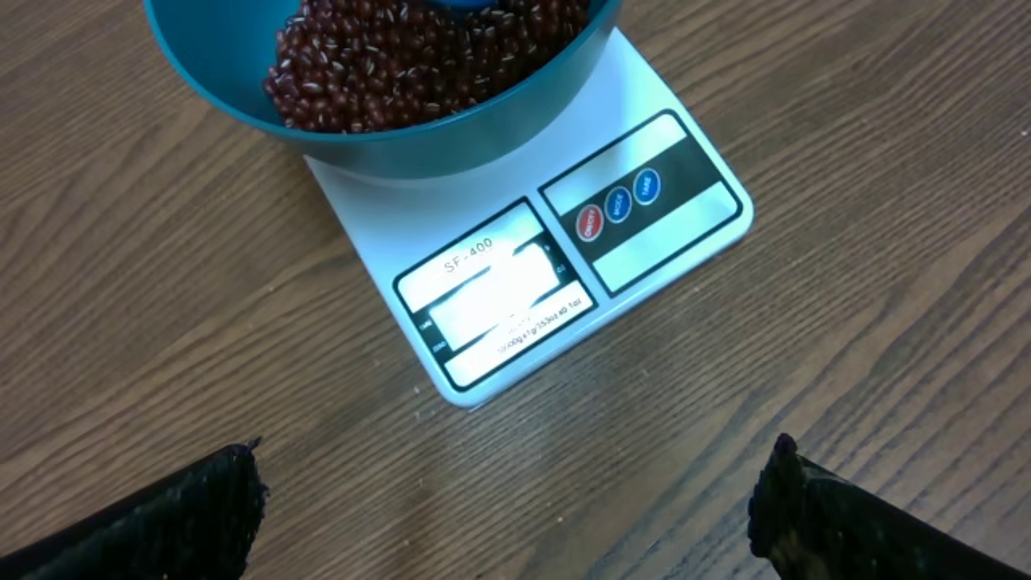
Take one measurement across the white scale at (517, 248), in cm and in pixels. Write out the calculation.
Actual size ≈ 15.0 cm
Edges: (380, 290), (683, 107)
Size in the image = √((683 − 380)² + (290 − 107)²) = 354 px
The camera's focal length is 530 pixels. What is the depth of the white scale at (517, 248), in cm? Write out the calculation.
Distance from the camera = focal length × actual size ÷ size in the image = 530 × 15.0 ÷ 354 = 22.5 cm
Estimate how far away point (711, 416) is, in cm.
21.0
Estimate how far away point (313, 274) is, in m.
0.245
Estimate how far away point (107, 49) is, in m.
0.295
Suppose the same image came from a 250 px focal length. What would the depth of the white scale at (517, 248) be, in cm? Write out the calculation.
Distance from the camera = focal length × actual size ÷ size in the image = 250 × 15.0 ÷ 354 = 10.6 cm
